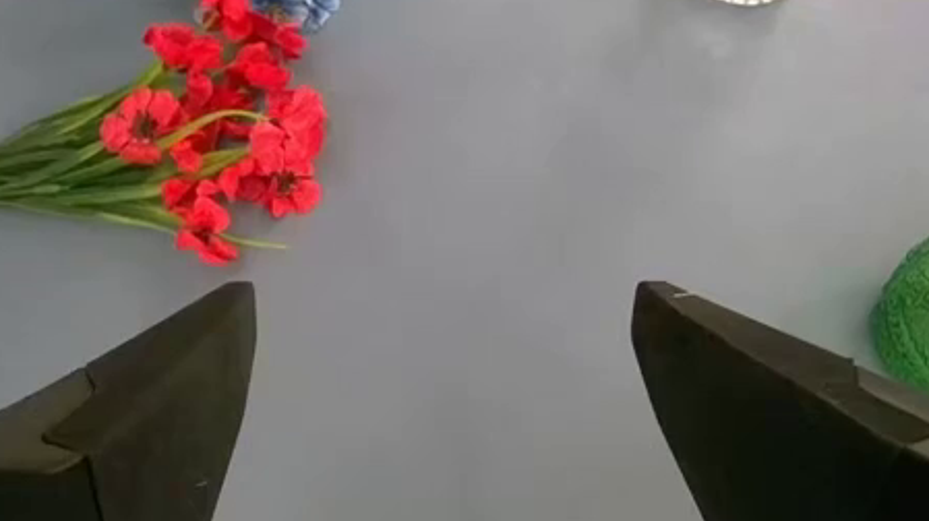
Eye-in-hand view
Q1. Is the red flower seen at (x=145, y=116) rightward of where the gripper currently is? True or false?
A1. False.

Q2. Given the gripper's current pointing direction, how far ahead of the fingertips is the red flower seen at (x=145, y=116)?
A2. 0.196 m.

